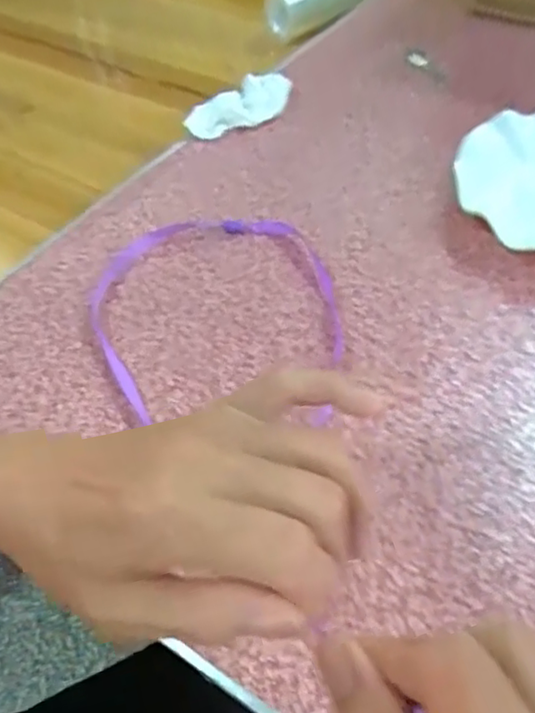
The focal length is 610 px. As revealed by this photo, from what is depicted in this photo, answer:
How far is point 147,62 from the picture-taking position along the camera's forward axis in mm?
722

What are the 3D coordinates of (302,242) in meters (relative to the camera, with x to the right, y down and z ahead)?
(0.027, -0.079, 0.463)

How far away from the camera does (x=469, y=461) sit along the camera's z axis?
331 millimetres

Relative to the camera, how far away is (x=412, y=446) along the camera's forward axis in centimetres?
34.0

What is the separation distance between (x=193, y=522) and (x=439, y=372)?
23.6 cm

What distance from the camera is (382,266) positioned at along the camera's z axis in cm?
43.8

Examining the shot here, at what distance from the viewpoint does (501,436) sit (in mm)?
339

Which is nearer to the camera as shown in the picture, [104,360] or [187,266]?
[104,360]

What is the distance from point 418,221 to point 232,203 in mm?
142

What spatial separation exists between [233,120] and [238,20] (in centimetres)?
23.4

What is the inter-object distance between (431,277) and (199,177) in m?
0.21

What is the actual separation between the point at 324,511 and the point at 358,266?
27.9 centimetres

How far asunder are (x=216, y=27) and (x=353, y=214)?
407mm

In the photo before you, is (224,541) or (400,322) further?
(400,322)

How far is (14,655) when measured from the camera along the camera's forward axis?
0.97 metres

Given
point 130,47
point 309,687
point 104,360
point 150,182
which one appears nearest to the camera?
point 309,687

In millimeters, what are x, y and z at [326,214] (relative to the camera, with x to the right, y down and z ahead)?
(44, -101, 474)

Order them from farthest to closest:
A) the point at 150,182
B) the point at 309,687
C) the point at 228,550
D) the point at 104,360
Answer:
1. the point at 150,182
2. the point at 104,360
3. the point at 309,687
4. the point at 228,550

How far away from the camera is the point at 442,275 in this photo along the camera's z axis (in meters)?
0.43

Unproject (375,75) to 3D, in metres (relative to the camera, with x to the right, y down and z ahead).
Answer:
(0.096, -0.241, 0.583)

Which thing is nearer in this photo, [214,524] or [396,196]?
[214,524]

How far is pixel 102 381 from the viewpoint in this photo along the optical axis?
1.279 feet

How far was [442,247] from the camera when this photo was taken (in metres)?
0.44
